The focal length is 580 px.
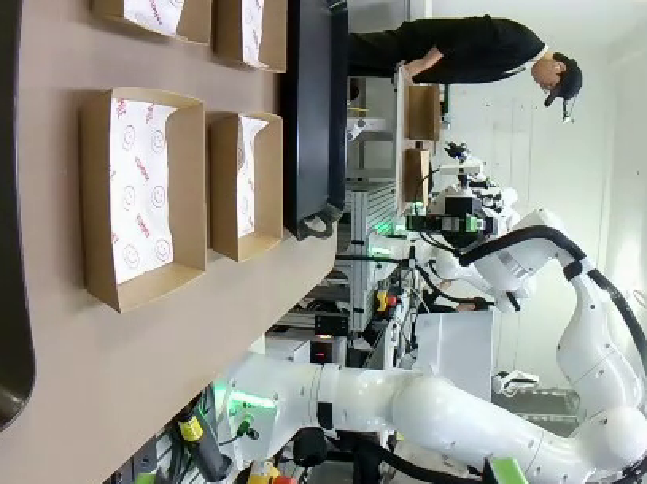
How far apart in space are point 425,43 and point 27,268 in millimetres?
2110

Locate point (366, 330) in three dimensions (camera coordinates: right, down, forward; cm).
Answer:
(20.1, 41.7, 267.2)

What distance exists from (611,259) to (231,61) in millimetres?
4451

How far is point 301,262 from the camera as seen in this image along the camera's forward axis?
854 millimetres

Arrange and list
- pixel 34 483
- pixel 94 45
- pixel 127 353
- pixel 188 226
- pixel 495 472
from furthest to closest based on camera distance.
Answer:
pixel 188 226 → pixel 127 353 → pixel 94 45 → pixel 34 483 → pixel 495 472

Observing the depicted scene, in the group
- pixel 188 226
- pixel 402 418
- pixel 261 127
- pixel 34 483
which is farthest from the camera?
pixel 402 418

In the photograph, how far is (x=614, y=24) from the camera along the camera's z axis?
150.67 inches

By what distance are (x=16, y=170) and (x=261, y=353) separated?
0.842 meters

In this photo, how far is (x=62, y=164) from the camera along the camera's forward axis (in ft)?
1.083

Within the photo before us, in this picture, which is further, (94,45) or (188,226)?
(188,226)

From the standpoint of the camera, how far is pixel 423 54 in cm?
218.3

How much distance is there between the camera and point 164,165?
1.487 feet

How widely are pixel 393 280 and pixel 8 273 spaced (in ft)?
8.686

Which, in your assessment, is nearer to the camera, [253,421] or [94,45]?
[94,45]

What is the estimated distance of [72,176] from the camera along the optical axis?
1.114ft

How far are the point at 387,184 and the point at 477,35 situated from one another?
0.950 m

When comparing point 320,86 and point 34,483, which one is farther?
point 320,86

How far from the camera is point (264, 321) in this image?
0.707 metres

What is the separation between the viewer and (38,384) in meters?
0.309

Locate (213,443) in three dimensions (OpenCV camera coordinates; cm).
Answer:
(-16.5, 29.6, 80.4)

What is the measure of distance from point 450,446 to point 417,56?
1.741 meters

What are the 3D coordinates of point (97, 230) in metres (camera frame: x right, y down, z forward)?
(-0.144, -0.009, 0.347)

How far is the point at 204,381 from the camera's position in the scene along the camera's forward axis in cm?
54.3
